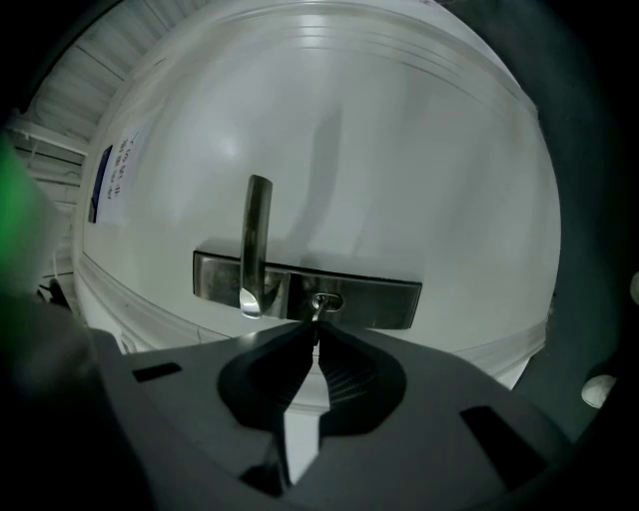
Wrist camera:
Query: Camera-wise, the plate at (385, 299) or the handle at (256, 234), which is closer?
Result: The handle
Query: How far is the small key at (320, 307) from me, looking through this camera? A rough figure will do.
Result: 181 mm
Query: How far from the camera would you say the spot at pixel (336, 207) is? A rough figure will do.
Result: 180 mm
Query: How far away from the viewer does the spot at pixel (436, 186) sit? A rough figure will do.
Result: 173 mm
